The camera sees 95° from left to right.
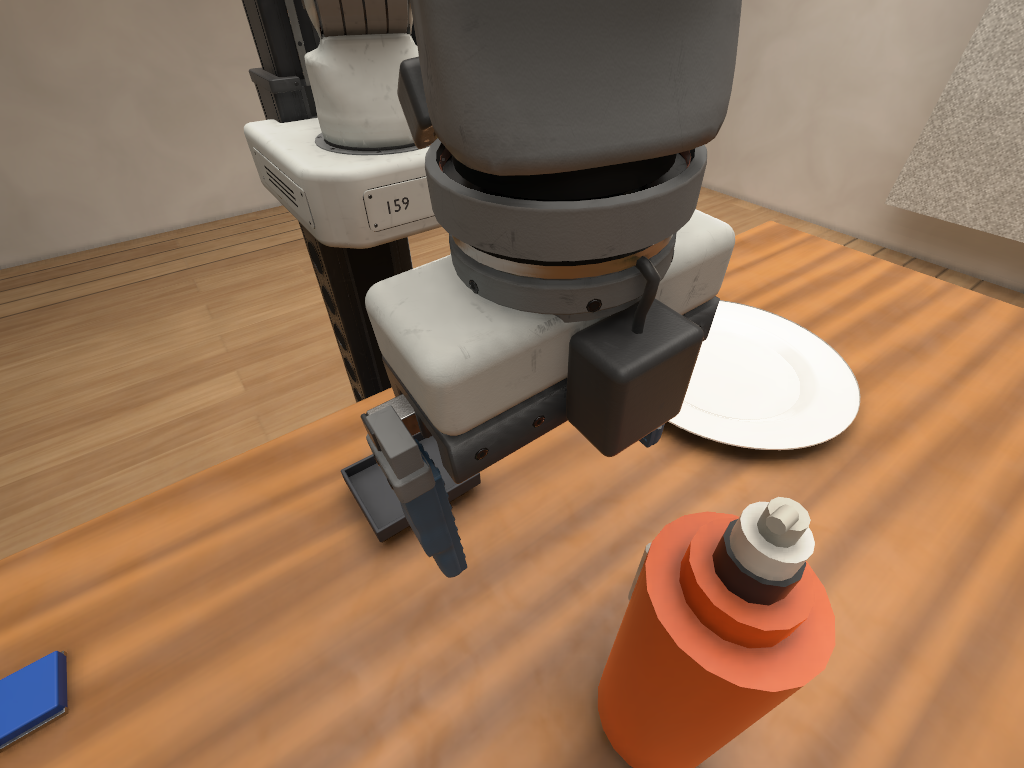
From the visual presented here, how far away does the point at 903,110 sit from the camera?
2.150 m

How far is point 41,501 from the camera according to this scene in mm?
1294

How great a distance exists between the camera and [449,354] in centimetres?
11.0

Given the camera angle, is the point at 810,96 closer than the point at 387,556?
No

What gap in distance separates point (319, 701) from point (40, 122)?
3.056 metres

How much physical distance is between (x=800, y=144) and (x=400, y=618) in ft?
10.257

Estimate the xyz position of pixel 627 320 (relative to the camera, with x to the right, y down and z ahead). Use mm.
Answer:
(32, -17, 127)

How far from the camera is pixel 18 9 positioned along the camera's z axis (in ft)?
6.289

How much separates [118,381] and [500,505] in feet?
6.201

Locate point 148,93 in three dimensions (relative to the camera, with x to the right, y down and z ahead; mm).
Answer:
(-1778, -1421, 2277)

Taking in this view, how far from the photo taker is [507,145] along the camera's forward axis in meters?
0.087

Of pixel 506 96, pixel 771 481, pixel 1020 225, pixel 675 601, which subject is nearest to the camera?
pixel 506 96

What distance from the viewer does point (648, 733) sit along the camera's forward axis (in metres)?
0.222

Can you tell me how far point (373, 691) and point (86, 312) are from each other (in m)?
2.491

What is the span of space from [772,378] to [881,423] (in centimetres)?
10.8

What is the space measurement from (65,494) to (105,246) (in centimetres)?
181.5

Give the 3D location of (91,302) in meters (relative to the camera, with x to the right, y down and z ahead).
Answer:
(-1.867, -0.362, 2.066)

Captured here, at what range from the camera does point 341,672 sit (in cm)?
31.0

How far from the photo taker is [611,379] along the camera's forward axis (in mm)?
116

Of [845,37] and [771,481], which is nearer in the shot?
[771,481]

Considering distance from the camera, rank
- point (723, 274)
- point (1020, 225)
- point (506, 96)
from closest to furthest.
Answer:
1. point (506, 96)
2. point (723, 274)
3. point (1020, 225)

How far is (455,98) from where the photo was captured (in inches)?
3.36

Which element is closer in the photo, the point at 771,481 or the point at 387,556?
the point at 387,556
